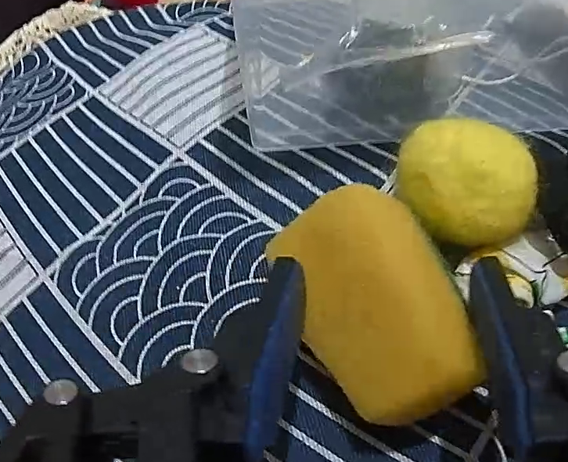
1. Which is farther from the spot the photo was taken from, the spot at x=559, y=240 or the spot at x=143, y=236?
The spot at x=143, y=236, by depth.
2. farther from camera: the spot at x=143, y=322 than the spot at x=332, y=252? Answer yes or no.
yes
3. Roughly how much farther back than the spot at x=185, y=207 is the spot at x=43, y=2?
322 millimetres, approximately.
4. Find the distance between the spot at x=35, y=226 and the camera.
Its depth is about 175 millimetres.
